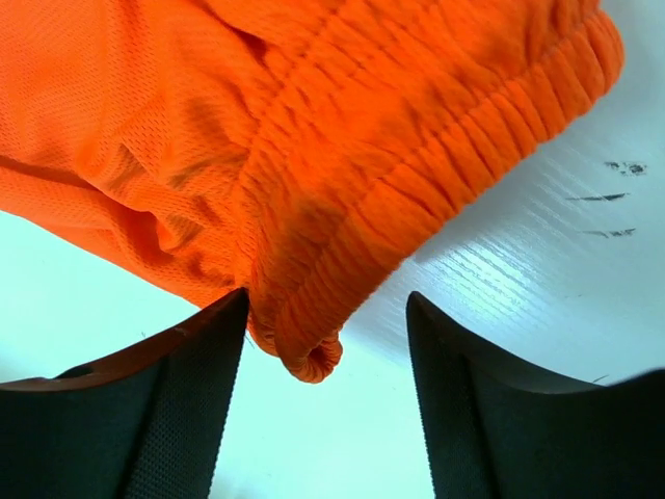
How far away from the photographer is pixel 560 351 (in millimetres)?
163

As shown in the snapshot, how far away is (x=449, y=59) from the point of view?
0.09m

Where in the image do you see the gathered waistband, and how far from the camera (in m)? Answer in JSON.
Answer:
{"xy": [416, 135], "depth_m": 0.098}

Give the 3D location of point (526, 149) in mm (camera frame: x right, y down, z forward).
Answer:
(43, -23, 96)

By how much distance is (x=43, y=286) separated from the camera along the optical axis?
24.5 centimetres

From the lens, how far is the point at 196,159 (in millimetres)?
132

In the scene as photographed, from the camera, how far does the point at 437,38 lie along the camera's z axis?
9.1cm

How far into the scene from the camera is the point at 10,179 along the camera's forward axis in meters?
0.17

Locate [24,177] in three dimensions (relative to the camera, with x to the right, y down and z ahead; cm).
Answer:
(-13.2, -2.9, 16.8)

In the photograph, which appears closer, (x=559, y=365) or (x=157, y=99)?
(x=157, y=99)

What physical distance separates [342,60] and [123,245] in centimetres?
12.3

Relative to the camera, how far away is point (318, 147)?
0.11 meters

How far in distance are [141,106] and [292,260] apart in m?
0.07

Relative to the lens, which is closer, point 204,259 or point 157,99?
point 157,99

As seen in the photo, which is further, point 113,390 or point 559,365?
point 559,365

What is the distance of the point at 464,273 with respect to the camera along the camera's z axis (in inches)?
6.13

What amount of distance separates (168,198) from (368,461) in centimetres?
19.5

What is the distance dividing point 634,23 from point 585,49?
2.6cm
